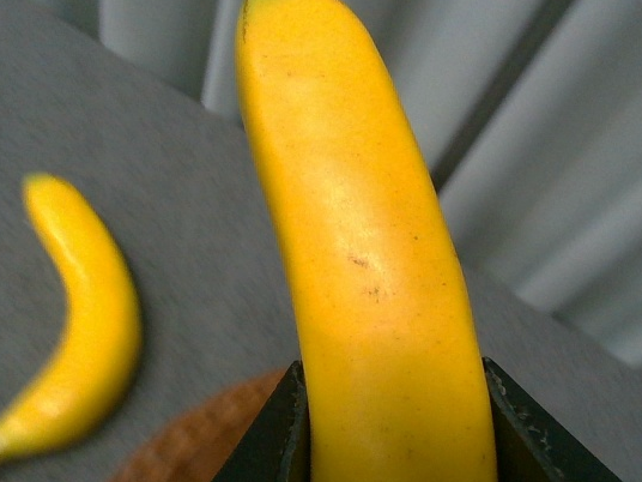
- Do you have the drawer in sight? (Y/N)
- N
- Can you tell me whether the surface at 567,337 or the surface at 66,421 is closer to the camera?
- The surface at 66,421
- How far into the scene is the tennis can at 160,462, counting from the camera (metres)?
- I can't tell, because I don't see any tennis can.
